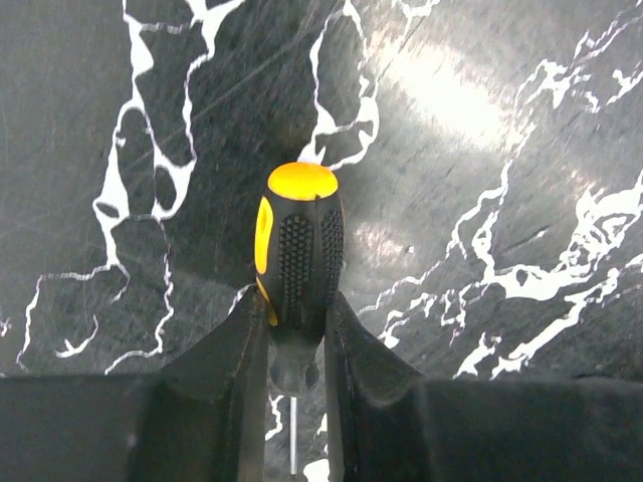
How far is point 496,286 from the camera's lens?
15.5 cm

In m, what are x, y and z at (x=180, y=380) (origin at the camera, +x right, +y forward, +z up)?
(-0.023, 0.070, -0.023)

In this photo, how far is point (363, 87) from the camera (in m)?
0.117

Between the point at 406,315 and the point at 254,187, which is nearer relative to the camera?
the point at 254,187

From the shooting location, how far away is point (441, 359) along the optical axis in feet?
0.568

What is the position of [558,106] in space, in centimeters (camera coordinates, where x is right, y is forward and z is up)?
(6.5, 12.2, 3.7)

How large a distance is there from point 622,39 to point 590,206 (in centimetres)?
4.9

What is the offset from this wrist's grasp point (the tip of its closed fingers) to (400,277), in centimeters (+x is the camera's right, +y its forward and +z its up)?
(3.5, 0.1, 0.7)

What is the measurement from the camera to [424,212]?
0.137 meters

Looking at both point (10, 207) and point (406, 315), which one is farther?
point (406, 315)

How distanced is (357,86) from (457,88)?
27mm

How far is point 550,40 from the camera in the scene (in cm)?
11.3

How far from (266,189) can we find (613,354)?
0.156 meters

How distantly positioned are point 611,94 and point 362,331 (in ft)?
0.311

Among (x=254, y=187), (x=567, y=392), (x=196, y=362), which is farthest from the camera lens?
(x=254, y=187)

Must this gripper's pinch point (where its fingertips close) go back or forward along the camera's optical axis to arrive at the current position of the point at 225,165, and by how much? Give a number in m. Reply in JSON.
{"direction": "back", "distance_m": 0.024}

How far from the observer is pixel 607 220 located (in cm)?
14.2

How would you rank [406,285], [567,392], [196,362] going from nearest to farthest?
[567,392] < [196,362] < [406,285]

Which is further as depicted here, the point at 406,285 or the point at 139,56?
the point at 406,285

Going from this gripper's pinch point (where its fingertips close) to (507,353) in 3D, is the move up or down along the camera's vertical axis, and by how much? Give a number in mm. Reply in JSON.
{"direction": "down", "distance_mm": 25}

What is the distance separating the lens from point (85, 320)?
0.505 ft

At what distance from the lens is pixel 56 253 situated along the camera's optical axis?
0.454 ft

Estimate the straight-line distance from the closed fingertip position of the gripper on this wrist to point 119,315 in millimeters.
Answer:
65

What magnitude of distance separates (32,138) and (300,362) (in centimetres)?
10.3

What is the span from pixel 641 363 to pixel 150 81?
0.210 metres

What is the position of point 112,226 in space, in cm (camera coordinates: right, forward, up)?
(-6.6, 13.4, 0.5)

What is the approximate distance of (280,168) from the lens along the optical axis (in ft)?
0.386
